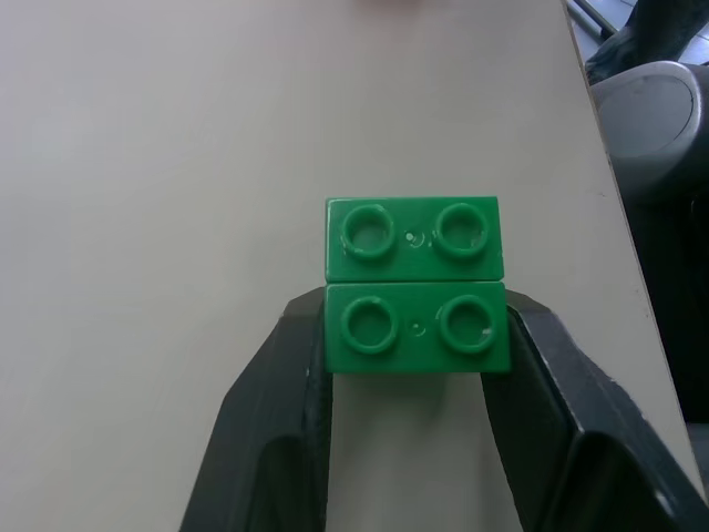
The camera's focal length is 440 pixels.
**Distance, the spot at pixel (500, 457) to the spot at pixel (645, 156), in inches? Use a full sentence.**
Taking depth into account, the spot at pixel (500, 457) and the spot at pixel (645, 156) are 11.3 inches apart.

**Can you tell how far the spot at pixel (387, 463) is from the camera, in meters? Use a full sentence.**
Along the camera's viewing axis, the spot at pixel (387, 463) is 0.091 meters out.

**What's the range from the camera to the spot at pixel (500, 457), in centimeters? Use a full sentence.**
From the lens, the spot at pixel (500, 457) is about 8.2 centimeters away.

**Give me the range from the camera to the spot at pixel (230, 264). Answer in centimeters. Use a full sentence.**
The distance between the lens and the spot at pixel (230, 264) is 11.2 centimeters.

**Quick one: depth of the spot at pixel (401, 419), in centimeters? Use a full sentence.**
The z-distance from the camera to the spot at pixel (401, 419) is 9.4 centimeters.

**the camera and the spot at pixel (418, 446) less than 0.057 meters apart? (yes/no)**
No.

